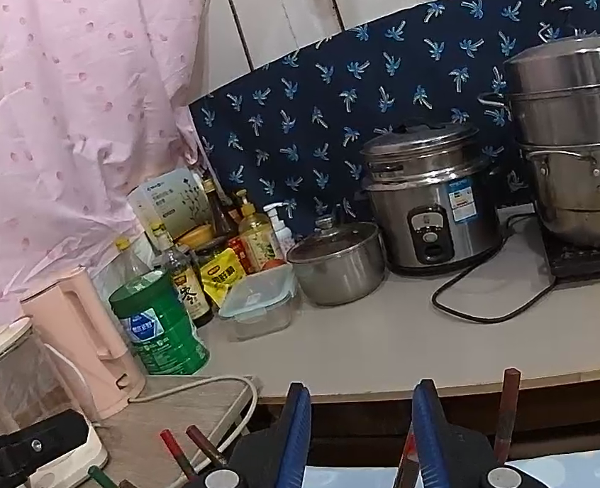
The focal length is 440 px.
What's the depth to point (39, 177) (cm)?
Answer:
around 76.1 cm
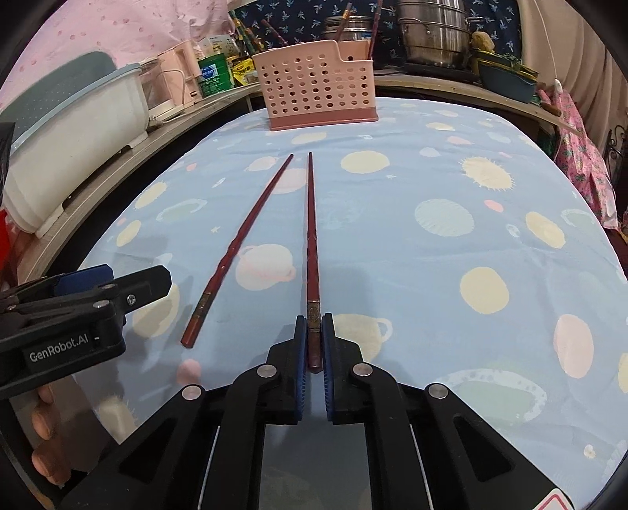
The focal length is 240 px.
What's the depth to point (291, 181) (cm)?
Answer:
around 23.6 cm
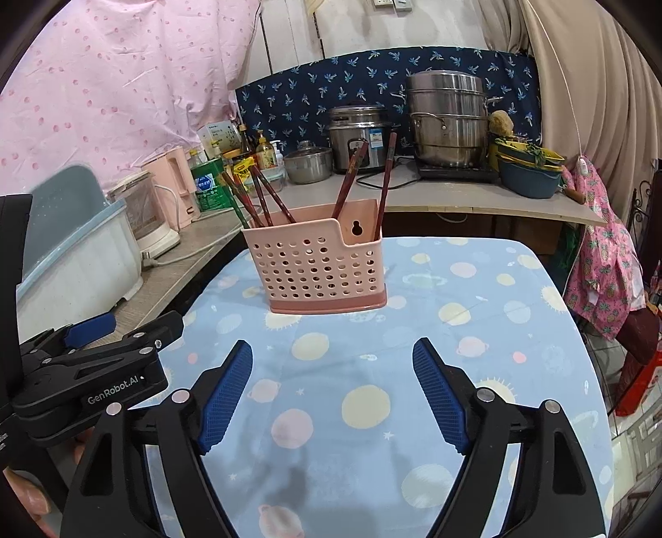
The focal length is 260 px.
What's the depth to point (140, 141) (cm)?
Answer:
around 58.2 cm
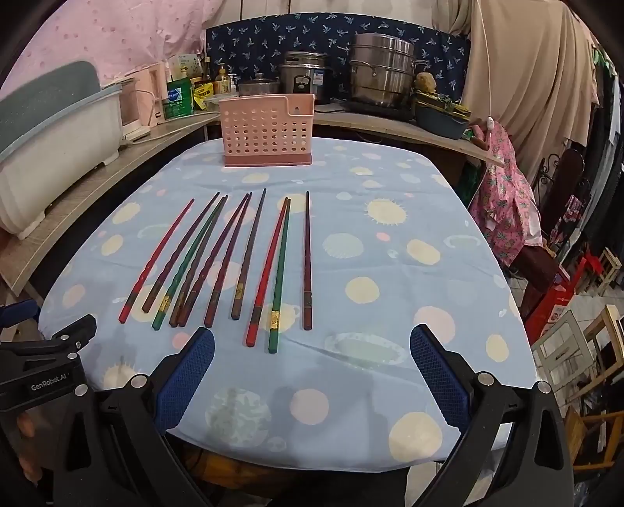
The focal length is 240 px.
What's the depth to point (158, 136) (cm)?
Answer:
around 50.4 cm
